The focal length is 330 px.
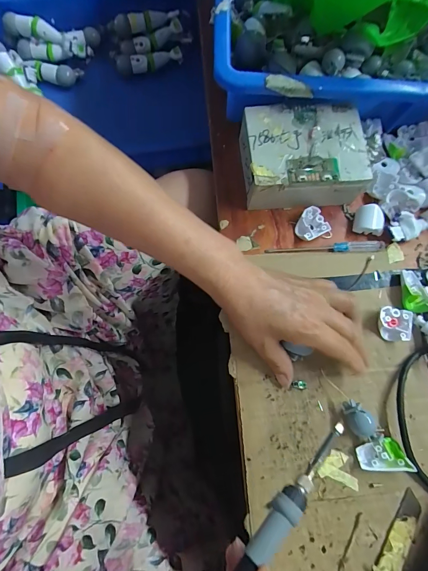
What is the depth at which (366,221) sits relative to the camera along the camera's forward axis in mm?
349

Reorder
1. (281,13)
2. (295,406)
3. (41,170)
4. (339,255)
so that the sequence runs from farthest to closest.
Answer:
(281,13), (339,255), (295,406), (41,170)

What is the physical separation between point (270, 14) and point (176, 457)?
2.209ft

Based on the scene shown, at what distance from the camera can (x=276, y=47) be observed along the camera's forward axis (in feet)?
1.247

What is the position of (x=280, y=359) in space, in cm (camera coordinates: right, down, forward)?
(6.1, 6.7, 29.8)

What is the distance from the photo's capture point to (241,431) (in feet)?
1.009

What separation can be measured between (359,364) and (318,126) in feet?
0.781

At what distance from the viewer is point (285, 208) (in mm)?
368

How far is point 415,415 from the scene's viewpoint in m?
0.312

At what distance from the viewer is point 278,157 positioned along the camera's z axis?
0.325m

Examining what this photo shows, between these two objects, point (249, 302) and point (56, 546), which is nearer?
point (249, 302)

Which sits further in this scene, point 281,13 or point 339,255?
point 281,13

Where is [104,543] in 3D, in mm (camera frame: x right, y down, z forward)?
(-115, 270, 341)

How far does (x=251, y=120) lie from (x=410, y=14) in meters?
0.259

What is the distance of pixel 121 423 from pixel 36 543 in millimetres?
150

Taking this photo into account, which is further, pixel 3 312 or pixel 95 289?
pixel 95 289

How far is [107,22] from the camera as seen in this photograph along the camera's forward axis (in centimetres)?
67.0

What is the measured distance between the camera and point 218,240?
0.278 meters

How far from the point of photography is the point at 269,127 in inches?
13.12

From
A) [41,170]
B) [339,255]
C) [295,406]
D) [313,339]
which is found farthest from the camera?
[339,255]

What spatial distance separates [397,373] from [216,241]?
0.223m

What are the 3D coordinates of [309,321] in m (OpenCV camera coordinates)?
(0.080, 0.030, 0.273)

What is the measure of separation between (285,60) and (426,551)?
51.0 centimetres
